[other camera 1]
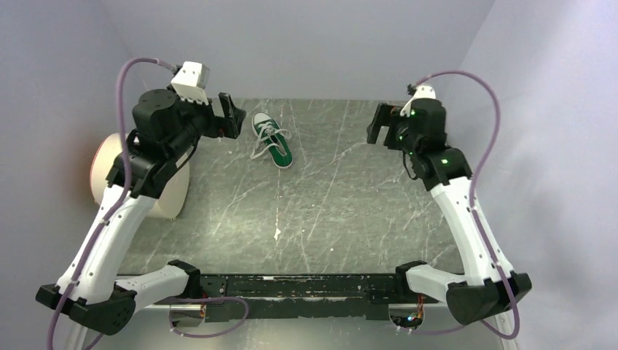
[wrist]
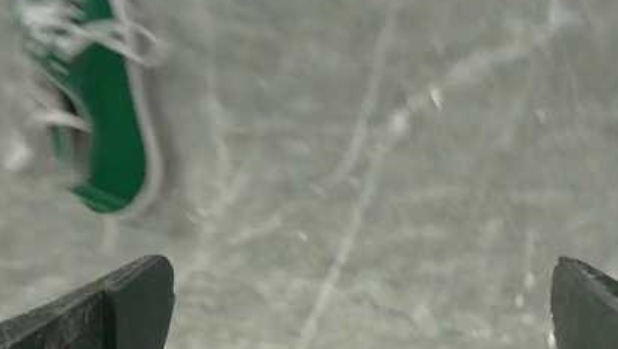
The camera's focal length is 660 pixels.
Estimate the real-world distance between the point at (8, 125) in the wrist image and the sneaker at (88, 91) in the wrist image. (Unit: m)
0.130 m.
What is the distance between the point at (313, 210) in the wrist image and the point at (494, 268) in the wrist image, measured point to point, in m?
0.139 m.
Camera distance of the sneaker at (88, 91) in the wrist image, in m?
0.512 m.
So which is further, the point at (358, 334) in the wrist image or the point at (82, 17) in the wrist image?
The point at (82, 17) in the wrist image.
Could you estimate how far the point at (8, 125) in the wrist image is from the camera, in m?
0.599 m.
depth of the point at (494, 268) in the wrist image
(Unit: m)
0.435 m.
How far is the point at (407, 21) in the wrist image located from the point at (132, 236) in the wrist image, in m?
0.272 m.
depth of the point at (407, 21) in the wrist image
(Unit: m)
0.502 m.
